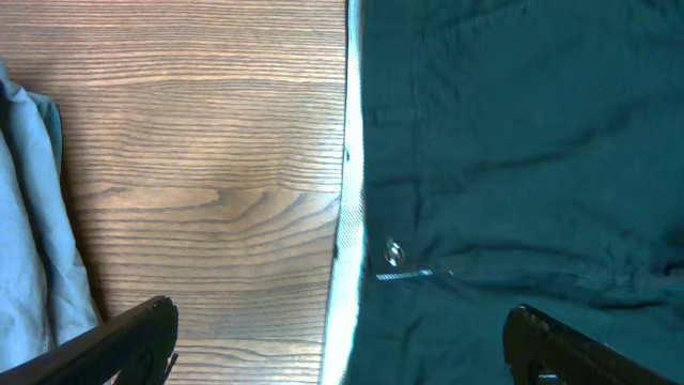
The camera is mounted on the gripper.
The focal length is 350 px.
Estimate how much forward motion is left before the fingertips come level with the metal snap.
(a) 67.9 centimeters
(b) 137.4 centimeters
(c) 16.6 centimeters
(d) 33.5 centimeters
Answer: (c) 16.6 centimeters
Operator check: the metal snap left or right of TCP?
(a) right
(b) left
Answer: (a) right
